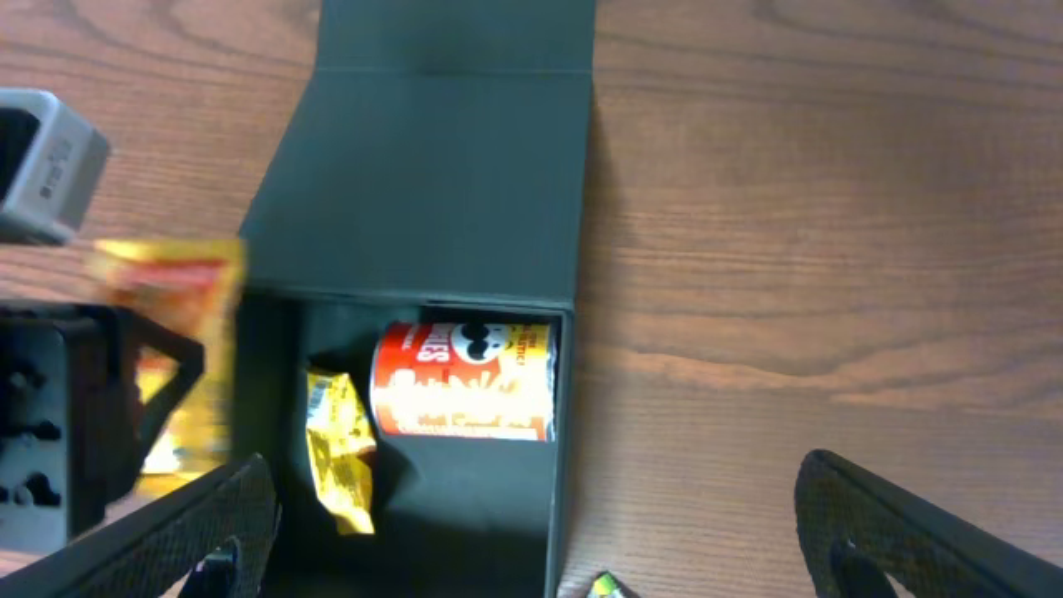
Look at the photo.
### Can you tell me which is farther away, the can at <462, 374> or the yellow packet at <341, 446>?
the yellow packet

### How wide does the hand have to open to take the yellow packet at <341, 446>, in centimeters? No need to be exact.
around 4cm

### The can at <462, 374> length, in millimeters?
around 98mm

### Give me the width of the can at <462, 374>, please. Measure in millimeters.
around 62mm

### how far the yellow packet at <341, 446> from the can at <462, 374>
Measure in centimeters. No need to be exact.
around 11cm

